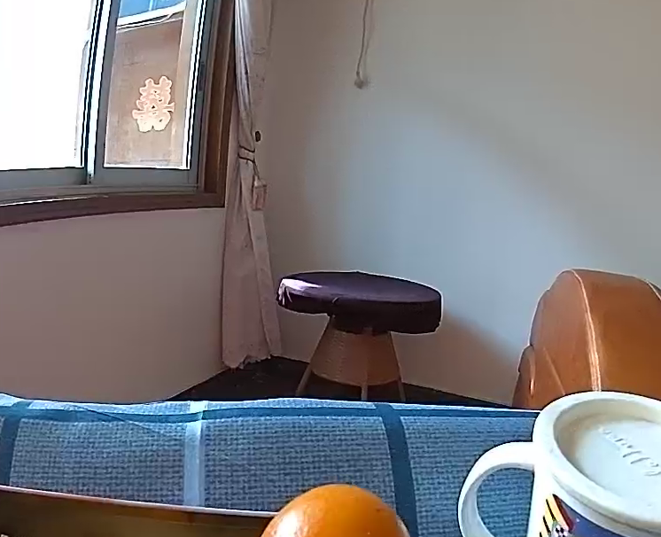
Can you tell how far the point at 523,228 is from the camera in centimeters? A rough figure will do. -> 222
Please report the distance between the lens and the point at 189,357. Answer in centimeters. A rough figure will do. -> 216
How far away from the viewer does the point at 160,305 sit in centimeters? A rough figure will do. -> 198
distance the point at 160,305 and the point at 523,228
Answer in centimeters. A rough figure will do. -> 149
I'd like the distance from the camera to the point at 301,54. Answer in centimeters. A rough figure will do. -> 245
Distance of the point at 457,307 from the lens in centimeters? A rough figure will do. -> 235
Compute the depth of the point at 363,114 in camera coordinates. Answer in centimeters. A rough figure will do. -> 240
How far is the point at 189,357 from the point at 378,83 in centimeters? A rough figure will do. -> 145
